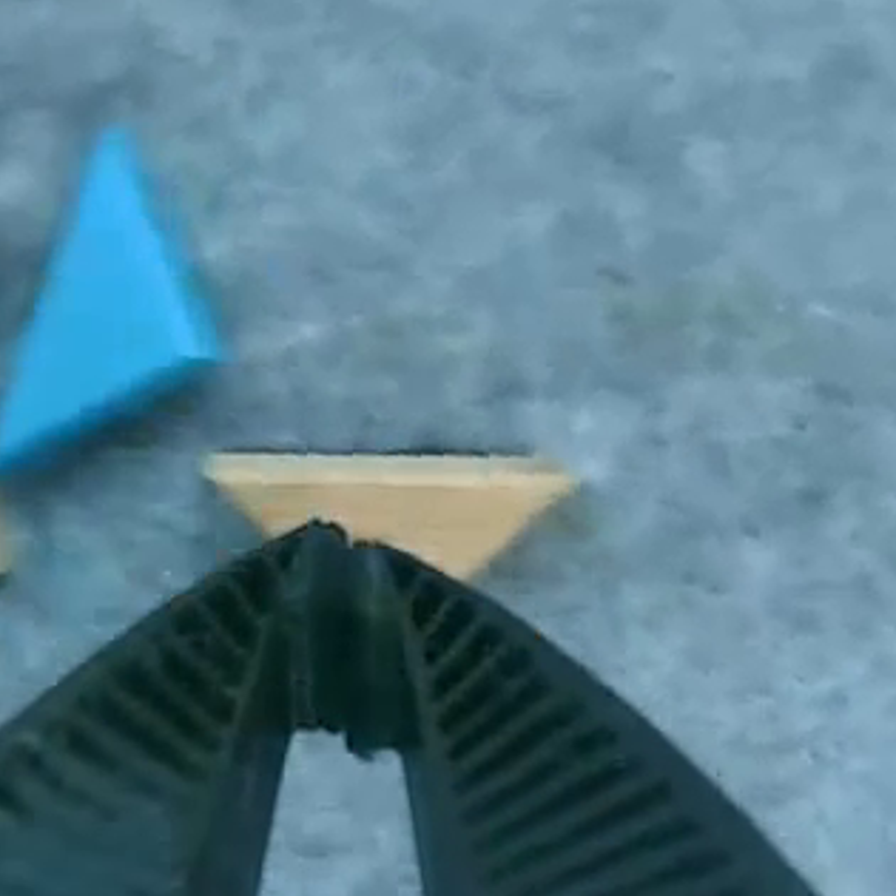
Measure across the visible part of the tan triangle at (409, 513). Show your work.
True span ≈ 3.9 cm
Edges: (239, 510), (537, 517)
Span in the image = √((537 - 239)² + (517 - 510)²) = 298 px
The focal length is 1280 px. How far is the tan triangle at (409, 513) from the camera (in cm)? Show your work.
Distance from the camera = focal length · true span / span in the image = 1280 · 3.9 / 298 = 16.8 cm
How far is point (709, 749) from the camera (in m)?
0.17
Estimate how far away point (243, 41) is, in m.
0.17
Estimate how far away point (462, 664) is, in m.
0.11
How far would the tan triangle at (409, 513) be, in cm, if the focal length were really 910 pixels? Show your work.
Distance from the camera = focal length · true span / span in the image = 910 · 3.9 / 298 = 11.9 cm
